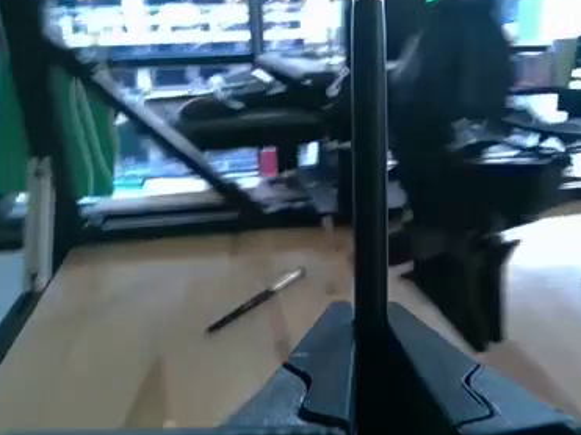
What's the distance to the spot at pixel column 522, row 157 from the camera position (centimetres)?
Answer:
approximately 31.3 cm
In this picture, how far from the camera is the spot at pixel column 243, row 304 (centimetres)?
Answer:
approximately 47.1 cm
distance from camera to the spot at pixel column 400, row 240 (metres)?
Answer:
approximately 0.300 m
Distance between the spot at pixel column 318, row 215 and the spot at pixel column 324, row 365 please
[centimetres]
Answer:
approximately 57.0 cm
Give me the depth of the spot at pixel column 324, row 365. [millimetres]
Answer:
approximately 74 mm
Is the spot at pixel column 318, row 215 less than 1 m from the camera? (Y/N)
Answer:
Y
